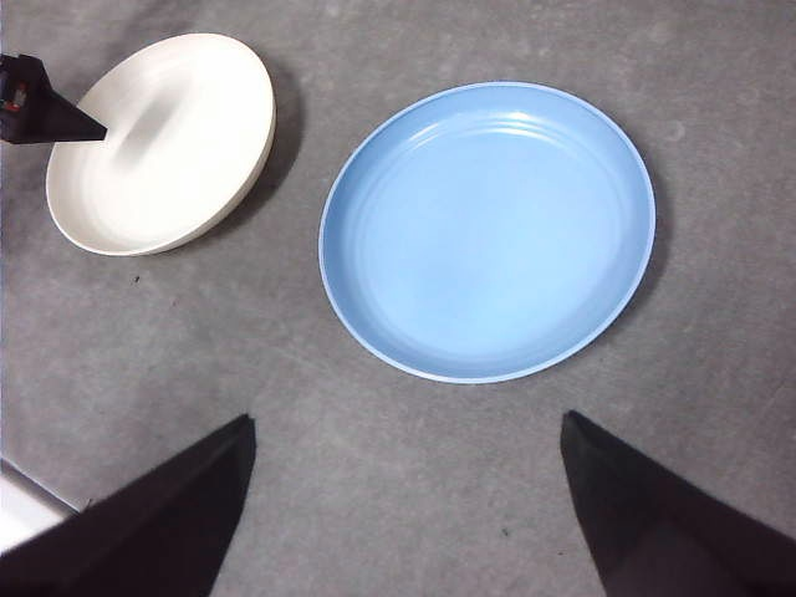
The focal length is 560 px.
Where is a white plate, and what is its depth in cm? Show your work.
Location: (162, 136)
Edge pixels: (70, 240), (256, 54)
Size in pixels = √((256 − 70)² + (240 − 54)²) = 263 px
True size ≈ 19.6 cm
Depth = focal length × true size ÷ size in pixels = 560 × 19.6 ÷ 263 = 41.7 cm
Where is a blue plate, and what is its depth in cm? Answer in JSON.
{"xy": [488, 229], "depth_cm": 35.6}
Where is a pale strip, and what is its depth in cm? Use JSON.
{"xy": [19, 504], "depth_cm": 37.7}
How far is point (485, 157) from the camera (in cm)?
37.3
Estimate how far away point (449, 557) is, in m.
0.298
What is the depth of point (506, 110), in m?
0.372
